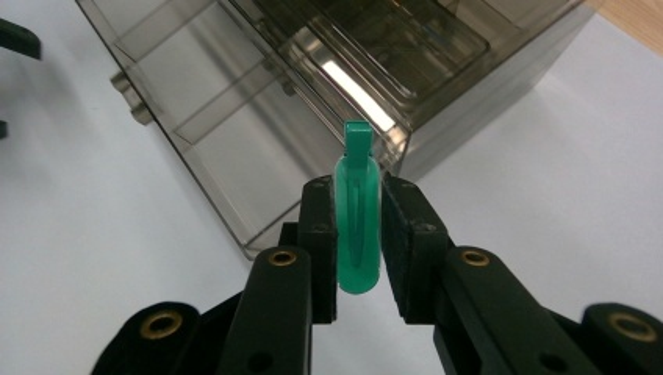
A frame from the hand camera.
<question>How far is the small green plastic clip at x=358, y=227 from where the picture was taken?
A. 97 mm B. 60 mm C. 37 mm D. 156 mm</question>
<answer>A</answer>
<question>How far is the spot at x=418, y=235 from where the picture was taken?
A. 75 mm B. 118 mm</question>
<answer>A</answer>
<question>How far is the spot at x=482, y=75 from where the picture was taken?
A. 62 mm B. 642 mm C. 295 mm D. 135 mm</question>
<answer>D</answer>
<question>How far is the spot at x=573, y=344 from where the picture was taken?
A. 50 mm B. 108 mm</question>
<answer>A</answer>
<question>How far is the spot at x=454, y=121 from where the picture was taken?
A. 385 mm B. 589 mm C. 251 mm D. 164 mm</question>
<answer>D</answer>
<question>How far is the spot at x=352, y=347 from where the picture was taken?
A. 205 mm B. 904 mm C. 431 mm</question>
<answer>A</answer>
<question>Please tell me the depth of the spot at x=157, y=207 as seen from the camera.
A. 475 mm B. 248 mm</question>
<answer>B</answer>
